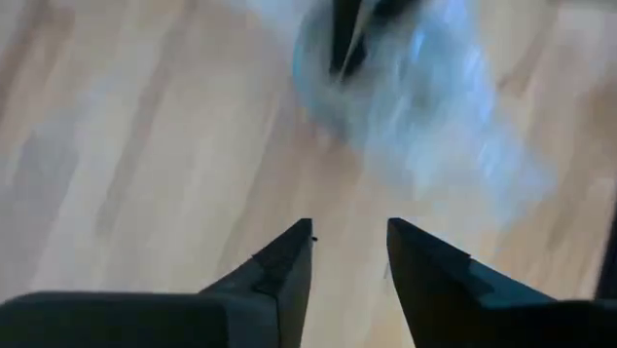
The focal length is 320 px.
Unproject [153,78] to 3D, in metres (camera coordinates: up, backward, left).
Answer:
(0.075, -0.248, 0.122)

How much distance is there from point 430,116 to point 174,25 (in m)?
0.222

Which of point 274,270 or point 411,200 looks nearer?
point 274,270

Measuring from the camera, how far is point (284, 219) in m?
0.252

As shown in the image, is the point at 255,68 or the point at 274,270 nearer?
the point at 274,270

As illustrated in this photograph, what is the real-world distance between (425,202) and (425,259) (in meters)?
0.202

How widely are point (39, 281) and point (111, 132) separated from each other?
0.123 metres

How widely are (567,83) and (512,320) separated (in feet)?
1.094

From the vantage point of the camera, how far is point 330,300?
251mm

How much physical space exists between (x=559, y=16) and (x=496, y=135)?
0.417 ft

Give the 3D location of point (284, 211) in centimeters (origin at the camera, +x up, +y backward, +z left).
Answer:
(-3.0, -25.2, 1.9)

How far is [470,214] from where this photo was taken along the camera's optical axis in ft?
0.878

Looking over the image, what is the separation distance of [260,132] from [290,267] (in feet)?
0.640

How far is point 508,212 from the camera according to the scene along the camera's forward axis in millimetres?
271

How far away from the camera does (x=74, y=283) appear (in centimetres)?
23.6

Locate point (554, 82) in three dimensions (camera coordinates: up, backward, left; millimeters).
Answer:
(83, -280, -222)

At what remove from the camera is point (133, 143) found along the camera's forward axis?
0.245 metres

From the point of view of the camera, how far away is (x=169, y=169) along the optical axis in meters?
0.246

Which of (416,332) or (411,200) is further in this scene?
(411,200)

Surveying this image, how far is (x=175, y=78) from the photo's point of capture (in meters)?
0.250

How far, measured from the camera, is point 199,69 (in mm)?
252
